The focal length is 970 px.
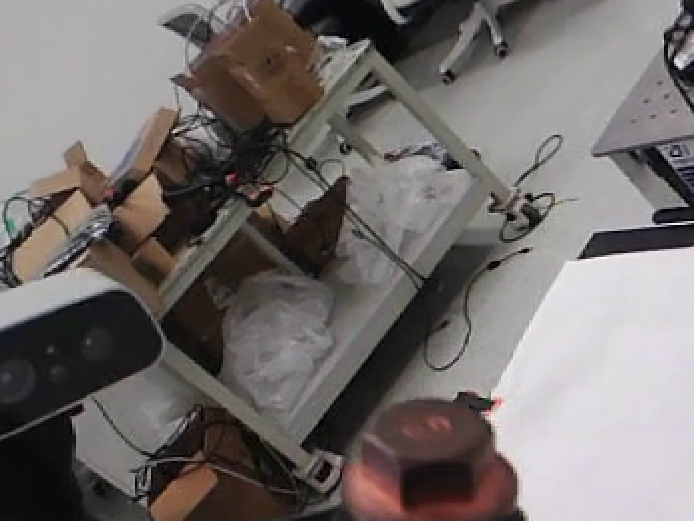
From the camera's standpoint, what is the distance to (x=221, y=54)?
7.961 ft

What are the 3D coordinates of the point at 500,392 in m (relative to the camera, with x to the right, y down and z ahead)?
(0.128, 0.111, 0.810)

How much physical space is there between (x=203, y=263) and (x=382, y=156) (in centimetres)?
93.8

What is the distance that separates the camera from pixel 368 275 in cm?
259.8

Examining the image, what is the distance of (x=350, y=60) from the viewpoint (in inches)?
96.63

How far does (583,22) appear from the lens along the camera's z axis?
320.1cm

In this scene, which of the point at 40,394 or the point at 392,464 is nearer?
the point at 392,464

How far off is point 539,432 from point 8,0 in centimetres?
355.8

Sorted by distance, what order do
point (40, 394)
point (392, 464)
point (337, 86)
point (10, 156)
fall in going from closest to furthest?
point (392, 464), point (40, 394), point (337, 86), point (10, 156)

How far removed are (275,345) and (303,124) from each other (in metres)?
0.564

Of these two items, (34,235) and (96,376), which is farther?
(34,235)

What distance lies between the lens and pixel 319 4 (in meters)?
3.970

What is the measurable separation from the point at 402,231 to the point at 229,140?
51.2cm

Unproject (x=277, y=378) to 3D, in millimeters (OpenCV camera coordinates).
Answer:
(-173, 295, 2453)

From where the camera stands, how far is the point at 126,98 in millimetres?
3977

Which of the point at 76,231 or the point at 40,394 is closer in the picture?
the point at 40,394

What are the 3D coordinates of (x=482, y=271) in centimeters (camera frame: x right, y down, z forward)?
(35.5, 2.9, 254.9)

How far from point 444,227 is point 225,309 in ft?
2.130

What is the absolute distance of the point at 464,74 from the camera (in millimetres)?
3778

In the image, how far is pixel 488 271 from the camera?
2.520m

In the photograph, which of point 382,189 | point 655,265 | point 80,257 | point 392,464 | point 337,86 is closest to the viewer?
point 392,464

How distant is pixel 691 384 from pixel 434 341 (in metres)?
1.856

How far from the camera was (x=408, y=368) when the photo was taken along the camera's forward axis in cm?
248.3
